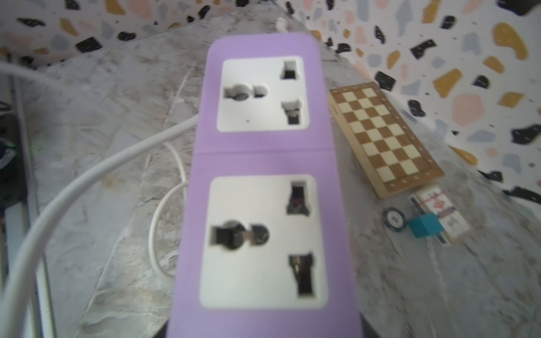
### Cutting a taut straight cable from the camera to each object, which object, the poker chip at (393, 217) or the power strip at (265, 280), gets the shorter cable?
the power strip

### If this scene were split into depth-ordered layers for compositing, would the layer for the power strip sit below the layer for the poker chip at (393, 217)?
no

### If the arm was aimed at the poker chip at (393, 217) but stopped at the power strip, on which side of its target did it miss, left or right?
left

### If x were measured leftward from the right edge, which of the wooden chessboard at (399, 164) and the image centre would have the higher x, the object or the centre?
the centre

### Is the wooden chessboard at (399, 164) more likely than the poker chip at (393, 217) to fit entirely within the robot hand?
no

### With the photo rotated by one half turn, is the power strip to the right or left of the poker chip at (393, 217)?
right

